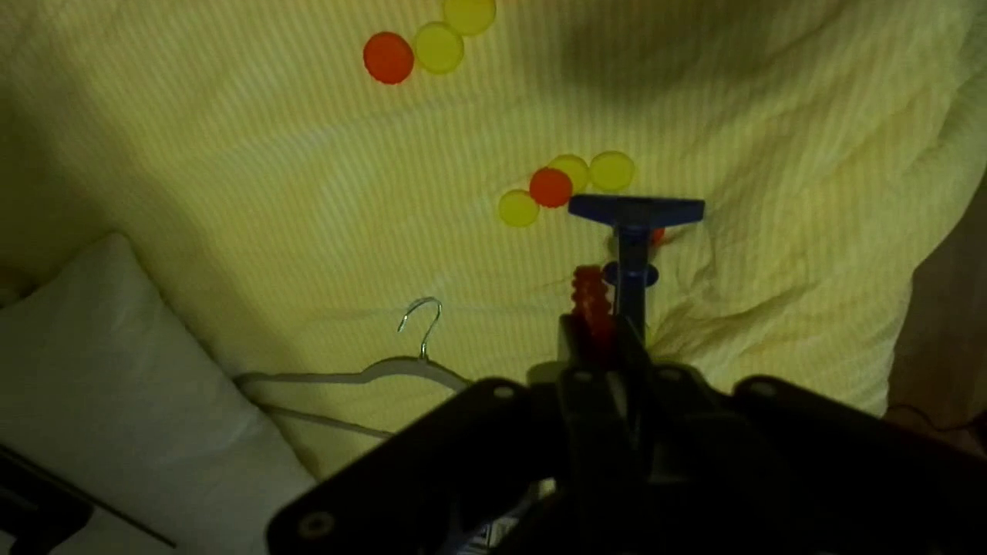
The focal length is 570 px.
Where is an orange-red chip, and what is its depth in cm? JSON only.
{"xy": [389, 56], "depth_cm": 36.7}
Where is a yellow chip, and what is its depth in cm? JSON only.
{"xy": [436, 39], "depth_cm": 35.7}
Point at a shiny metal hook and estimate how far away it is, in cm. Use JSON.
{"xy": [426, 299], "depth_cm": 50.5}
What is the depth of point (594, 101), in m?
0.376
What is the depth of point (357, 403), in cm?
61.7
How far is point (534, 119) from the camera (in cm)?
38.9
